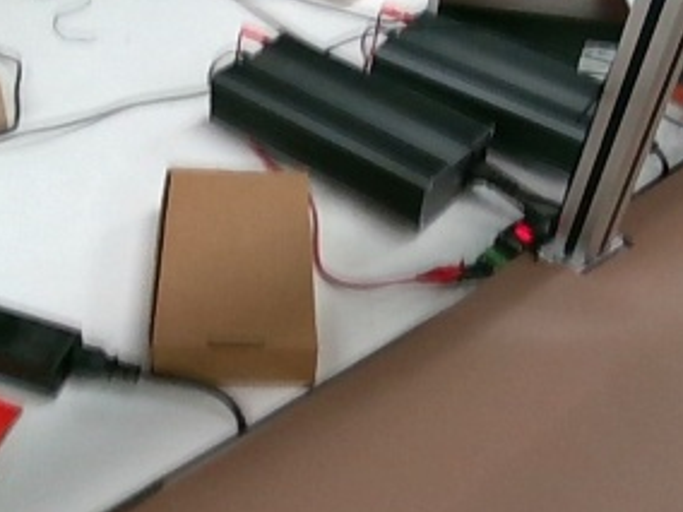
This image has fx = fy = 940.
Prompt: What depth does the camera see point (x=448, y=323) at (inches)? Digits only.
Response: 29.6

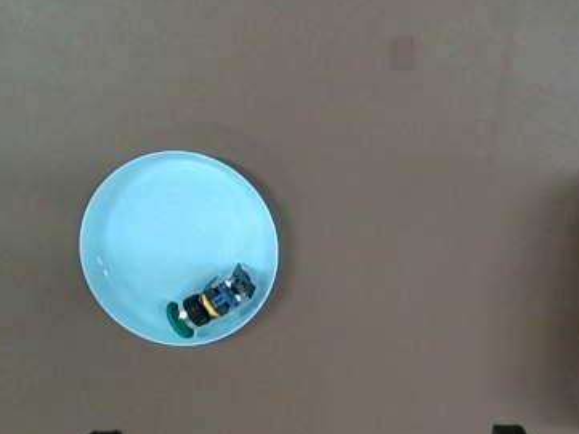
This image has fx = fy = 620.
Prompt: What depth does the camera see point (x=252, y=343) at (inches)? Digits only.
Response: 24.2

